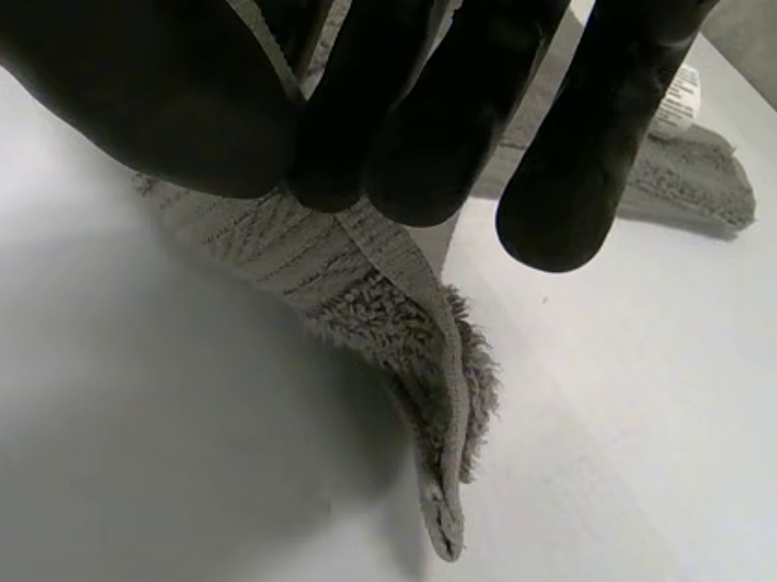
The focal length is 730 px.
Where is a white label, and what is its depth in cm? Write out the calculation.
Position in the image: (675, 117)
Edges: (667, 134), (697, 72)
Size in pixels = √((697 - 667)² + (134 - 72)²) = 69 px
True size ≈ 3.2 cm
Distance = focal length × true size / size in pixels = 730 × 3.2 / 69 = 33.9 cm
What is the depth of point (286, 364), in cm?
17.3
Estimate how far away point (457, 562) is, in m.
0.164
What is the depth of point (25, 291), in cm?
15.0
